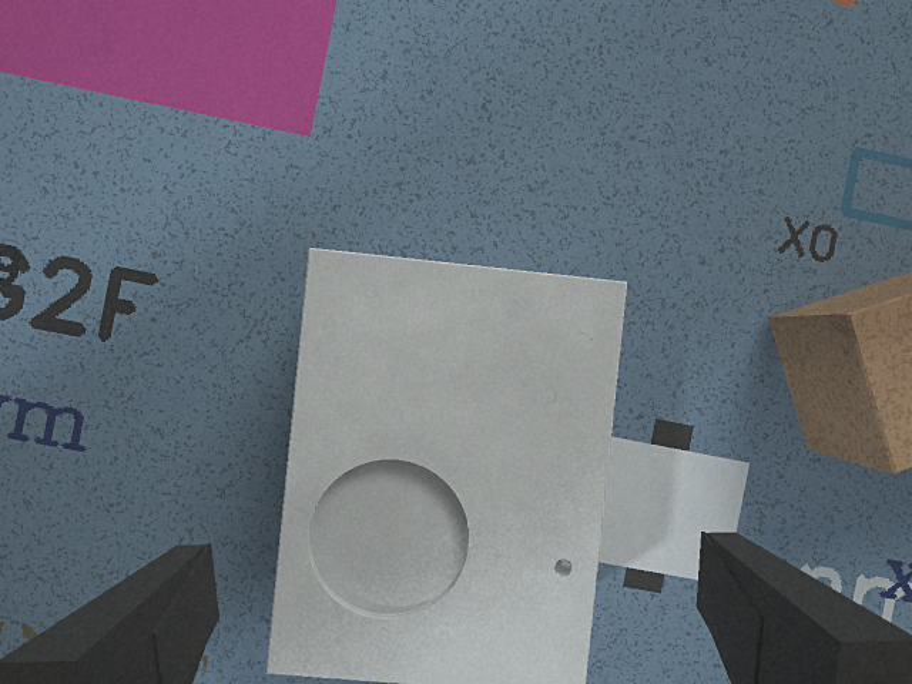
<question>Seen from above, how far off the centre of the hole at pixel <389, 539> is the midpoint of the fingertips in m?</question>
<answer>About 0.02 m.</answer>
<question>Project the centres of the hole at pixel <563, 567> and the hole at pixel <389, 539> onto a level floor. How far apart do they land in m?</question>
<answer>About 0.05 m.</answer>
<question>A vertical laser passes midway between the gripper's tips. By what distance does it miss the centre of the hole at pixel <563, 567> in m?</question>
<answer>About 0.04 m.</answer>
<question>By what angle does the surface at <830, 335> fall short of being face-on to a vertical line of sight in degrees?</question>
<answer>About 90°.</answer>
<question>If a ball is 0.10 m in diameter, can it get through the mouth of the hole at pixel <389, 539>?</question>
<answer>No.</answer>
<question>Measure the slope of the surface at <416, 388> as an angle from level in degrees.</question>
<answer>About 0°.</answer>
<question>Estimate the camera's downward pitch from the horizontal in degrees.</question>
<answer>About 87°.</answer>
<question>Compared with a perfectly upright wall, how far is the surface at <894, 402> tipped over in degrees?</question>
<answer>About 90°.</answer>
